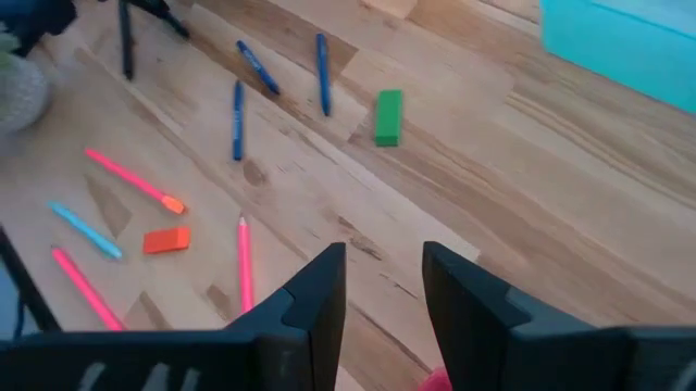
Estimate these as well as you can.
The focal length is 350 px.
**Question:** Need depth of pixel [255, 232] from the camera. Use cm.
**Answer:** Approx. 31.7 centimeters.

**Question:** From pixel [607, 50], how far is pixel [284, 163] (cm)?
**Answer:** Approx. 26.0 centimeters.

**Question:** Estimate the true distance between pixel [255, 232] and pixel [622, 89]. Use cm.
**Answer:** Approx. 31.1 centimeters.

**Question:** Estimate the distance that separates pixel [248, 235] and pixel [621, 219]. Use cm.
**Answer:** Approx. 28.7 centimeters.

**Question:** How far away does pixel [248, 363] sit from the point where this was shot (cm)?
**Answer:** Approx. 3.5 centimeters.

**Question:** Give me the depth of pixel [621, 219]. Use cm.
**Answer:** Approx. 23.3 centimeters.

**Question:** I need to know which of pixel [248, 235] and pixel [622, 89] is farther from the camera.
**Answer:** Pixel [248, 235].

